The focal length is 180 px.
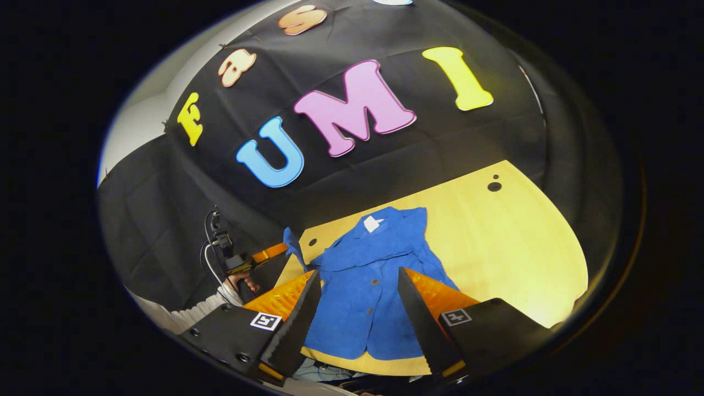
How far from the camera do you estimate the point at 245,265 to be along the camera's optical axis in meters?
0.353

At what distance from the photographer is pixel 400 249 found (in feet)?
1.685

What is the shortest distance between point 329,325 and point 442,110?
2.753 feet

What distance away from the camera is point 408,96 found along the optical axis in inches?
17.77

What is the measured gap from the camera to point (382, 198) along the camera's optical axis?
78.4 cm

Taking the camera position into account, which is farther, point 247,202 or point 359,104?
point 247,202

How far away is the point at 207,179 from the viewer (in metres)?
0.802

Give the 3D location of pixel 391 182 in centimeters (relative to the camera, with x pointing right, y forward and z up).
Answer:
(15.6, 71.5, 9.2)

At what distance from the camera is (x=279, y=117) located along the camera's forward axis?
567mm

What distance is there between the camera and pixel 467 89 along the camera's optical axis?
0.381 m

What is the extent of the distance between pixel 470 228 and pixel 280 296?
1.666 ft

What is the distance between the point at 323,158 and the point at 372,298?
1.929 feet

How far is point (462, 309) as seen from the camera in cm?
6.6

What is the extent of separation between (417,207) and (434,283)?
555 mm

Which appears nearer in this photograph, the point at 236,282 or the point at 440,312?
the point at 440,312

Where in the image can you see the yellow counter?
(511,242)

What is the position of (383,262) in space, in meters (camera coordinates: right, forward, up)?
(0.091, 0.512, -0.210)
